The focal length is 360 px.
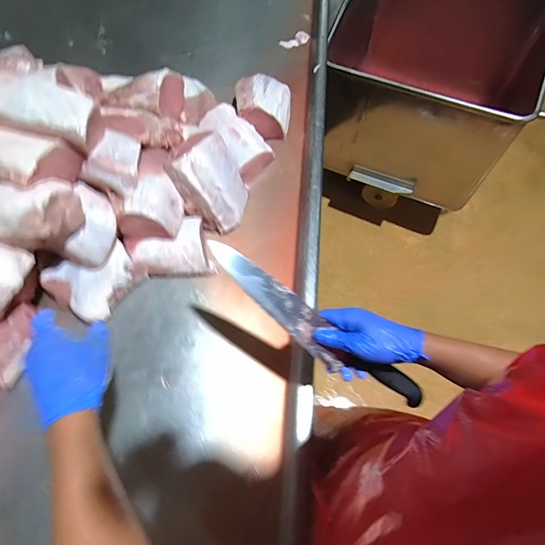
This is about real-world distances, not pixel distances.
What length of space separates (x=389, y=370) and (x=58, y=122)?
62.6 centimetres

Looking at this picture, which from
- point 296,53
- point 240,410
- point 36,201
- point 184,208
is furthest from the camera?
point 296,53

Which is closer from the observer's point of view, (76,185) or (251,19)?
(76,185)

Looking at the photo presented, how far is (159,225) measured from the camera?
2.158 feet

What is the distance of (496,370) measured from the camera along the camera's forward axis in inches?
16.32

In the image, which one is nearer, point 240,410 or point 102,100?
point 240,410

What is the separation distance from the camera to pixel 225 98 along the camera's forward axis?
3.114 feet

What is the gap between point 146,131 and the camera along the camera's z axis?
2.239ft

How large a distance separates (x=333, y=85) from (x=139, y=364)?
1.123m

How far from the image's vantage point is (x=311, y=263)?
699mm

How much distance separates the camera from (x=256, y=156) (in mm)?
780

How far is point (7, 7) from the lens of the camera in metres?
1.256

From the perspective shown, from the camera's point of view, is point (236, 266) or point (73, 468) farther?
point (236, 266)

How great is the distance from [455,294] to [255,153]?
1287 millimetres

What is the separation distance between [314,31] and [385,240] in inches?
38.62

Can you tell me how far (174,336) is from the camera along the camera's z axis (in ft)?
2.181

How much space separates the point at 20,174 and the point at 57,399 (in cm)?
37.8

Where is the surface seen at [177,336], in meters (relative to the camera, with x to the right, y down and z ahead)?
(-0.174, 0.118, 0.666)

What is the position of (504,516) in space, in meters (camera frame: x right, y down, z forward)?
(0.116, 0.122, 0.179)

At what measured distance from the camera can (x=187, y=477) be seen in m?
0.575

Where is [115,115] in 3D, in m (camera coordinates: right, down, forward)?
(-0.294, -0.293, 0.690)

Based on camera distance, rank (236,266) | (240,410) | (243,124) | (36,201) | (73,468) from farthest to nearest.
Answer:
(243,124) > (240,410) > (36,201) > (236,266) > (73,468)

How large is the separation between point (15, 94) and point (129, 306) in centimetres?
38.1
